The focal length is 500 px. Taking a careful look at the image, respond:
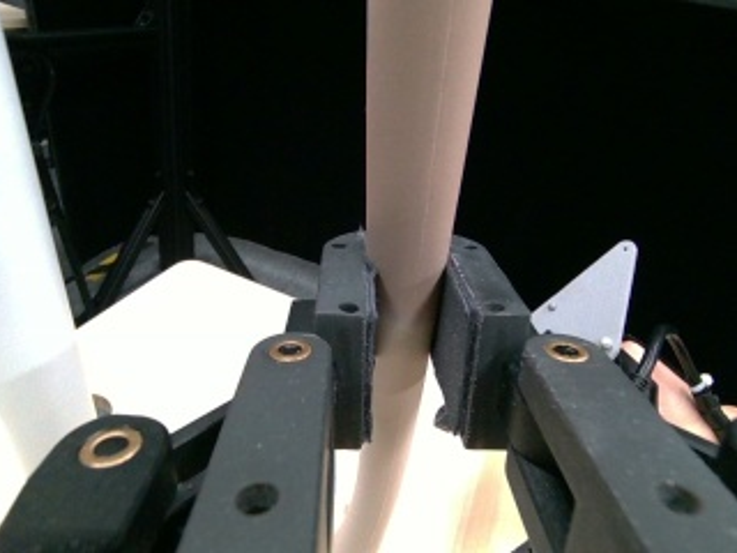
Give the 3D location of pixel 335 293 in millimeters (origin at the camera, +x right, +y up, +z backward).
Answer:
(-6, -3, -86)

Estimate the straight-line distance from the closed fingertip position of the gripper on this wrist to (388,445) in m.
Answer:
0.044

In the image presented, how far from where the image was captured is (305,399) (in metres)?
0.064

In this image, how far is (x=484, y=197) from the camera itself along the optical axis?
48.07 inches

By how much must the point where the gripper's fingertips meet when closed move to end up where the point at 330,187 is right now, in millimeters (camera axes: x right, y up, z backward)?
(-115, 249, -1280)

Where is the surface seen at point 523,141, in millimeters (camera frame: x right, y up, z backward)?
(348, 302, -1118)

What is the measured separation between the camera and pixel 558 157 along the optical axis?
1105 mm

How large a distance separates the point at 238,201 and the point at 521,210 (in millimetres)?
840

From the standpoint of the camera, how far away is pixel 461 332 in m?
0.087

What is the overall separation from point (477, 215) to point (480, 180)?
9.0cm

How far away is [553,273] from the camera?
1244mm

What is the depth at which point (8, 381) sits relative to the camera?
0.107m

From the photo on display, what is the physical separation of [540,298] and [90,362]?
1.088 metres

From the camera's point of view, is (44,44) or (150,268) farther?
(150,268)

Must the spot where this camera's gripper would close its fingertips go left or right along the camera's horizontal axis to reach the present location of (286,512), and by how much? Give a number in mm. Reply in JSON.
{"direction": "left", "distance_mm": 17}

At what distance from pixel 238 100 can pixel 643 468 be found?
57.16 inches

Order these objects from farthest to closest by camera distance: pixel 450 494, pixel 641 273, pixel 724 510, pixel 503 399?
pixel 641 273 > pixel 450 494 > pixel 503 399 > pixel 724 510

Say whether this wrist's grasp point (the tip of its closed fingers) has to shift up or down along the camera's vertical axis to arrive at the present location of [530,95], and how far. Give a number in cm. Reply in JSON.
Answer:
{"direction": "up", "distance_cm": 38.8}

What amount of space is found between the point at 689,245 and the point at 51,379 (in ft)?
4.108

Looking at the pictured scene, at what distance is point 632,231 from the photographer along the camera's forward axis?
1.122 m

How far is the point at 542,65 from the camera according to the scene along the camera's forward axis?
102.7cm

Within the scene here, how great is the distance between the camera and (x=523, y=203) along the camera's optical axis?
118.9 centimetres

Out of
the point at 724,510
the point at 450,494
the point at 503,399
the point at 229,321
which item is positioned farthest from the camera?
the point at 229,321

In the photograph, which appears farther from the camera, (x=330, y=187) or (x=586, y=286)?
(x=330, y=187)

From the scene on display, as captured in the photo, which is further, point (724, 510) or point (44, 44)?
point (44, 44)

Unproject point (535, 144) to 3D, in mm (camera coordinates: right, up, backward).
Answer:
(371, 294, -1109)
